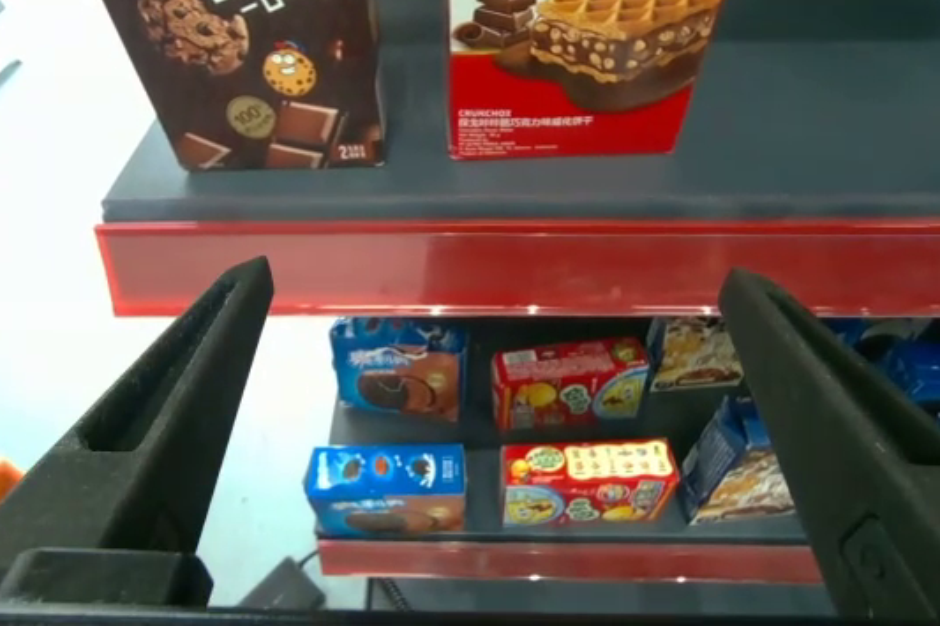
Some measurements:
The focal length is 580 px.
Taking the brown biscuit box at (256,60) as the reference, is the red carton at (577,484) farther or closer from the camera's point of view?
farther
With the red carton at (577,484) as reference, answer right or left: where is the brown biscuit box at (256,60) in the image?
left
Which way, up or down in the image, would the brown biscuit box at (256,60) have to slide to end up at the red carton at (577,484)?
down
